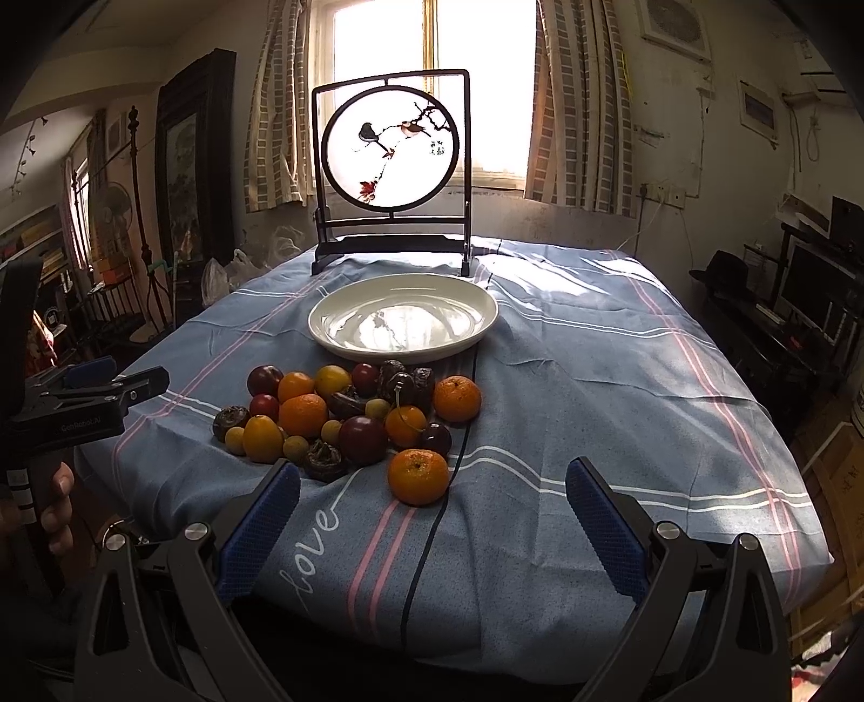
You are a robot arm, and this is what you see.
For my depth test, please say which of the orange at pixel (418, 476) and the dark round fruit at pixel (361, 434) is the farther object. the dark round fruit
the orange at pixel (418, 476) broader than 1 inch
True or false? true
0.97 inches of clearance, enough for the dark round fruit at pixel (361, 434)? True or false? false
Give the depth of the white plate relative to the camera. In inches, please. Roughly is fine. 19 inches
